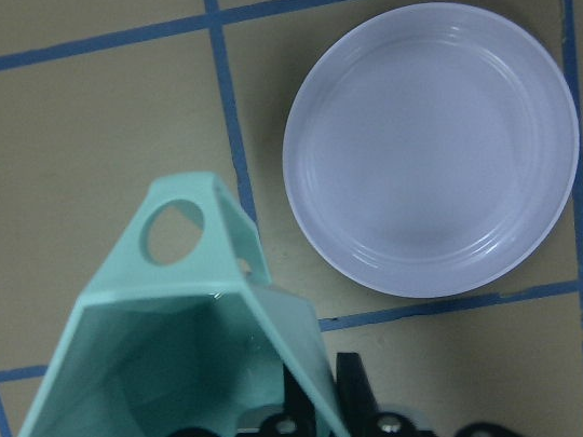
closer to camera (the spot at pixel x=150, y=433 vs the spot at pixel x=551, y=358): The spot at pixel x=150, y=433.
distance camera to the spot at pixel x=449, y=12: 32.4 cm.
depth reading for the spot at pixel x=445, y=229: 37.3 cm.
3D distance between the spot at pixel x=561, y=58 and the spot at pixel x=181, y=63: 26.8 cm.
